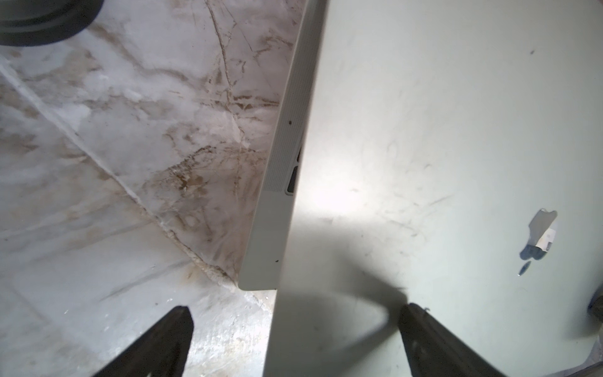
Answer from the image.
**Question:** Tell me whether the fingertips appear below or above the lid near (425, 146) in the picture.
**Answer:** below

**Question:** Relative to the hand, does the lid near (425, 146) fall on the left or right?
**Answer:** right

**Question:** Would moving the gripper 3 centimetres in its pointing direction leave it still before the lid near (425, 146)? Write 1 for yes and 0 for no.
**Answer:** 0

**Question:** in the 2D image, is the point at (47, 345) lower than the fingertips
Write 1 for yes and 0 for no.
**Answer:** 1

